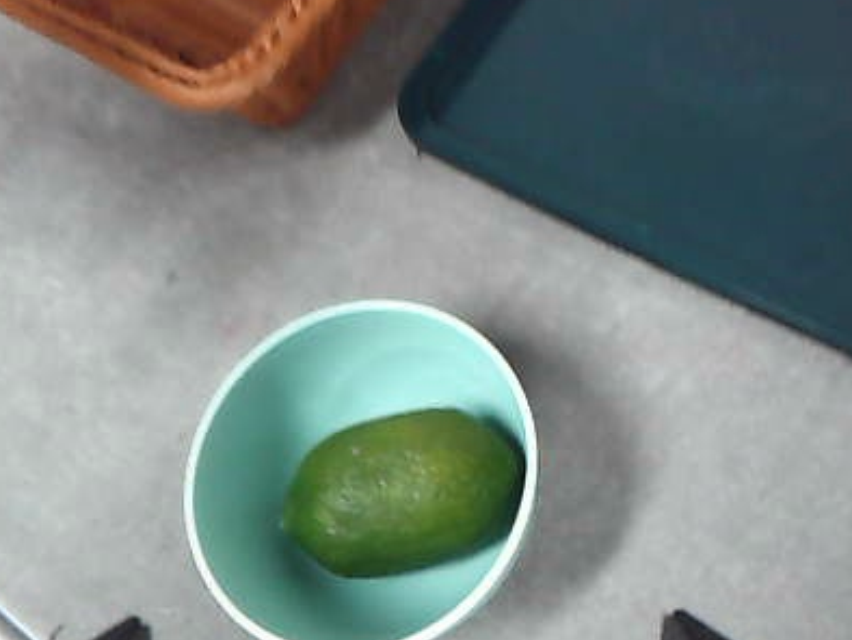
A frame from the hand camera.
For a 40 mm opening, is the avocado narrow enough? no
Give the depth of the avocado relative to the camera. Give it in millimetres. around 309 mm
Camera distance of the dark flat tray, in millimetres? around 365 mm
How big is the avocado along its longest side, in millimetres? around 83 mm
